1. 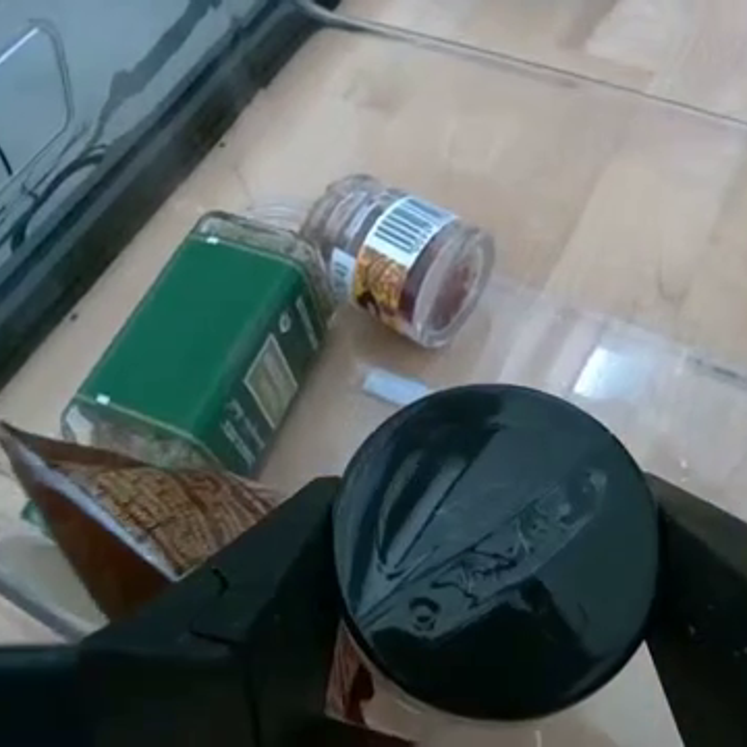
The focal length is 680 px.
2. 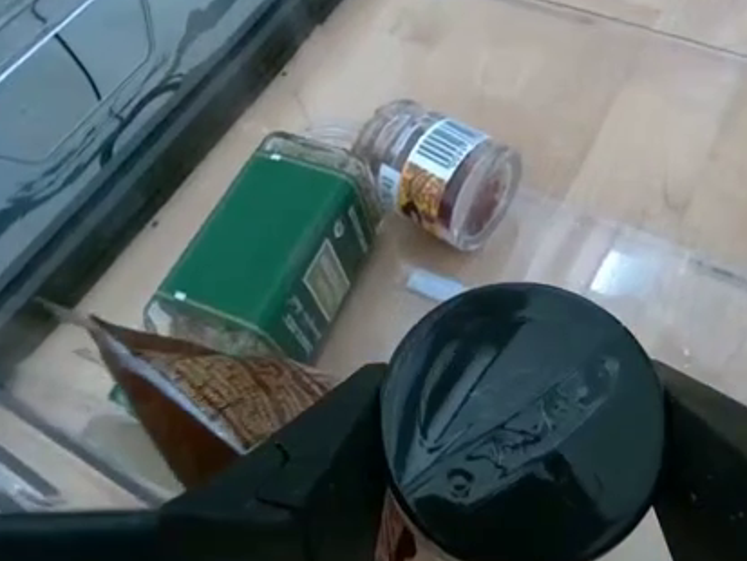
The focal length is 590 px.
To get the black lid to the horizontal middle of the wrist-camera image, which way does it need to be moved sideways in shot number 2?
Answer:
left
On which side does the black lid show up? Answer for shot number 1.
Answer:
right
